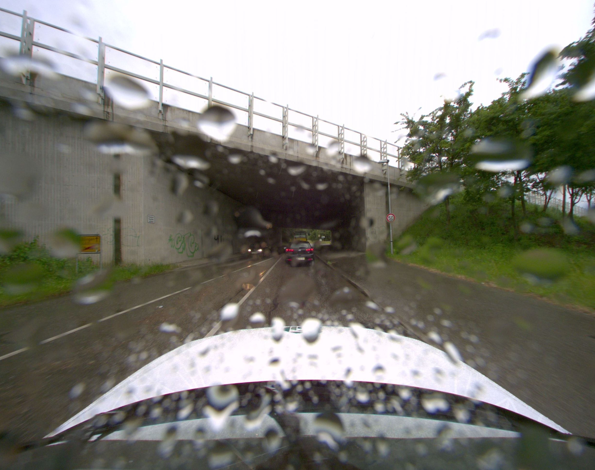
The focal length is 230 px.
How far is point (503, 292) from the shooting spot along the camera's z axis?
18.1ft

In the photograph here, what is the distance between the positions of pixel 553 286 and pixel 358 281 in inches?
177

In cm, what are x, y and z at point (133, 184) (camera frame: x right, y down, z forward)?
(-893, -274, 1286)

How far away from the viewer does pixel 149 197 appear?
13584 mm

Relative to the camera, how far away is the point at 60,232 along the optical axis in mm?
11340

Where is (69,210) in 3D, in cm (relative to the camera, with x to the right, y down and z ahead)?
(-1111, -119, 1152)

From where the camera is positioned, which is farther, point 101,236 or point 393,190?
point 393,190

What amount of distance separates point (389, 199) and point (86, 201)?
22.5 metres

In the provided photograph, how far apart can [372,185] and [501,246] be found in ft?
36.3

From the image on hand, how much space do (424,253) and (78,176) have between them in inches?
729

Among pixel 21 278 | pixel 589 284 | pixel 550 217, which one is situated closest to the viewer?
pixel 589 284

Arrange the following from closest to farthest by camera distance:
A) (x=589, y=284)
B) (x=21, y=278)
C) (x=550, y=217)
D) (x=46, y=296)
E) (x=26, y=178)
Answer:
(x=589, y=284)
(x=46, y=296)
(x=21, y=278)
(x=26, y=178)
(x=550, y=217)

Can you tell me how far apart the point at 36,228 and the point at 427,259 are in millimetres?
18347

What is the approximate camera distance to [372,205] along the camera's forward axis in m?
21.8

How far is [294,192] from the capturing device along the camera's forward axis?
25.2 metres

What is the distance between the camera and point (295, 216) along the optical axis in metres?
45.7

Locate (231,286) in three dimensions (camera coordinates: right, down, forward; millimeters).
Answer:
(-2154, 1686, 7680)

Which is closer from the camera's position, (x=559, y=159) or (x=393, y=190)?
(x=559, y=159)

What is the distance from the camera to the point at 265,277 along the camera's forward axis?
378 inches

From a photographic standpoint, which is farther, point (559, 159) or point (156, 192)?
point (156, 192)

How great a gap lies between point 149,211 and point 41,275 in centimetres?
609

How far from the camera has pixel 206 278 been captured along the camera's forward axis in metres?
9.48

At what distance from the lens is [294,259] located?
12780 millimetres
